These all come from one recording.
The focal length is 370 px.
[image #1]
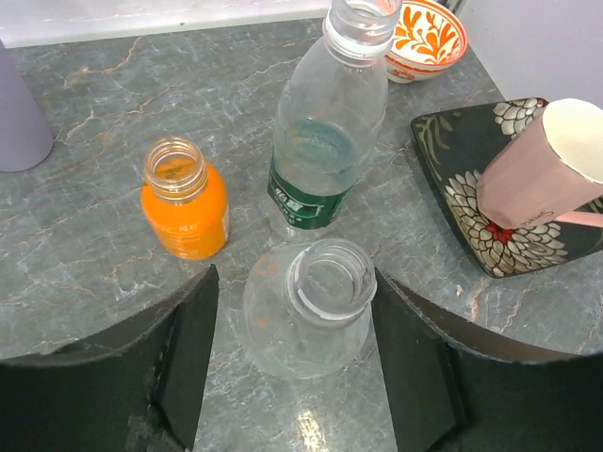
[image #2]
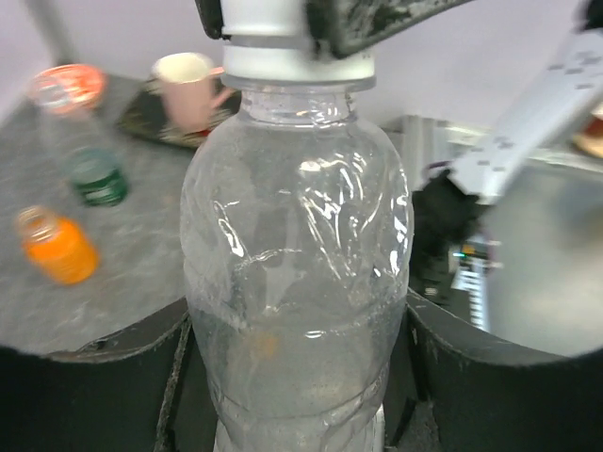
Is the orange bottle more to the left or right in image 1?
left

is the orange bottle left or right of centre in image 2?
left

